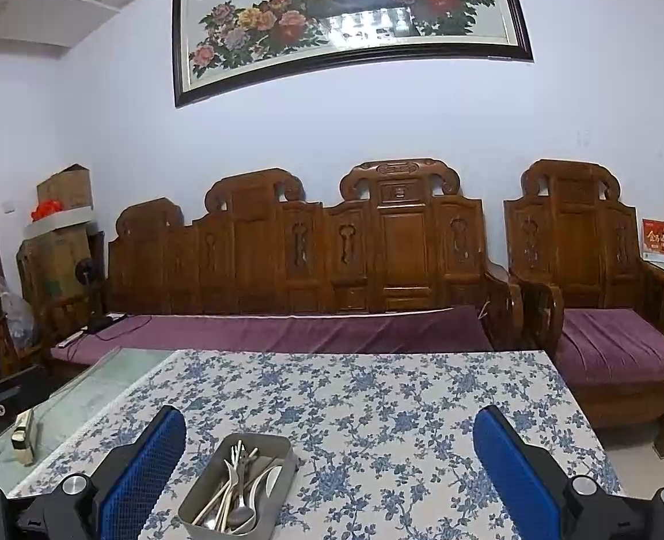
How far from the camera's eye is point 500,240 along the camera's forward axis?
146.1cm

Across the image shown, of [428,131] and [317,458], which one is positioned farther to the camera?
[428,131]

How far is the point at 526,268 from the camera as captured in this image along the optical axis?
137.7cm

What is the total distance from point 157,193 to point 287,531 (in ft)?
6.31

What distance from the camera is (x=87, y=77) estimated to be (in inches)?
71.04

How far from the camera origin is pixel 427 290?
1.47m

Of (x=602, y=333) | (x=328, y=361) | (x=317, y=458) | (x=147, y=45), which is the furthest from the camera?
(x=147, y=45)

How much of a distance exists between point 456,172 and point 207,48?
1447mm

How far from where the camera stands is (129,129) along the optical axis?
5.955ft

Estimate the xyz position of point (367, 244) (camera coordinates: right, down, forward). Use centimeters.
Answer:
(15.3, -11.2, 154.8)

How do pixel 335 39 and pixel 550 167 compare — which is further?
pixel 335 39

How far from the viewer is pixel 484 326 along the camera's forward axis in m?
1.23

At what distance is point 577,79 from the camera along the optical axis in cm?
119.6

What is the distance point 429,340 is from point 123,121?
212.5cm

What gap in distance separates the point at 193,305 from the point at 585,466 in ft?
5.89

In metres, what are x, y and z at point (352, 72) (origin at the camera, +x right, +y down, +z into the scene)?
(0.096, -0.924, 1.474)

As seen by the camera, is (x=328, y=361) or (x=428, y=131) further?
(x=428, y=131)

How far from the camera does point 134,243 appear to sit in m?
1.89

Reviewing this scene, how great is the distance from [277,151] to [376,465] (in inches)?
58.08

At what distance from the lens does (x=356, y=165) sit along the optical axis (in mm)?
1562

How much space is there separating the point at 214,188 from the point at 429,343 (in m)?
1.28

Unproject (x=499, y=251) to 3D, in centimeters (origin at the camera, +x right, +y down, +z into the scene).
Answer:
(75.0, -9.8, 147.1)

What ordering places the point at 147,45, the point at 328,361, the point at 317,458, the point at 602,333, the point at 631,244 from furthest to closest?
the point at 147,45 → the point at 631,244 → the point at 602,333 → the point at 328,361 → the point at 317,458
